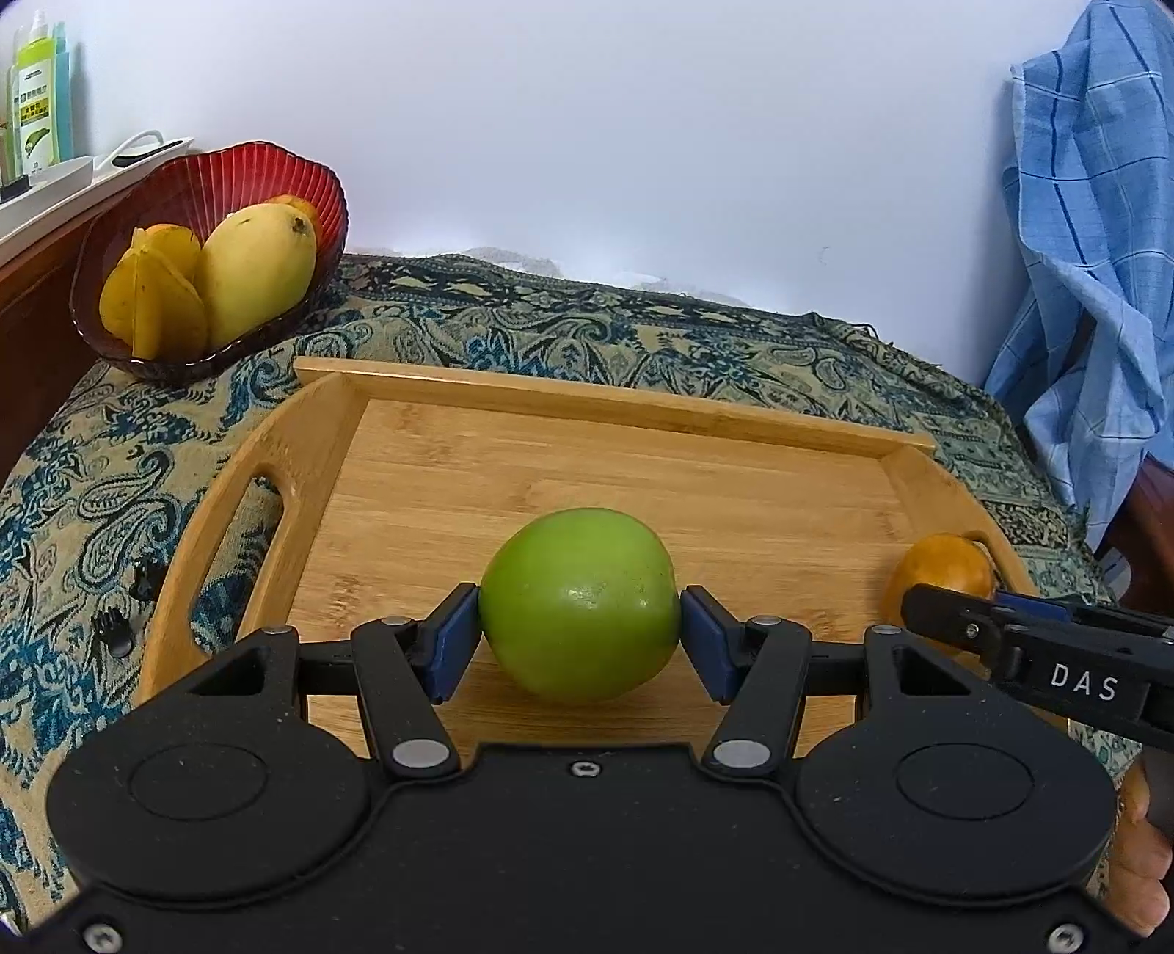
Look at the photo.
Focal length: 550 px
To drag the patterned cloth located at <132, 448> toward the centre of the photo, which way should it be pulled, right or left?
Right
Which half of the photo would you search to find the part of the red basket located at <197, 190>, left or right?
Left
